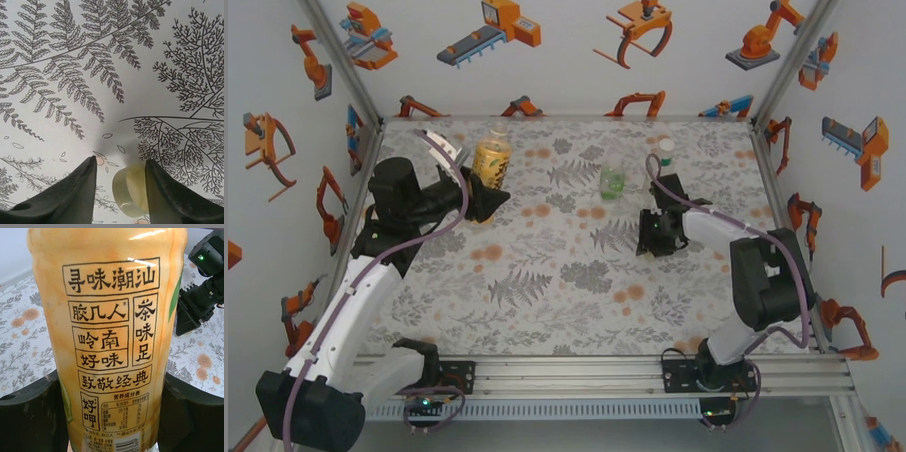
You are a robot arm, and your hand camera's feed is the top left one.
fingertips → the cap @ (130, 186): 17 mm
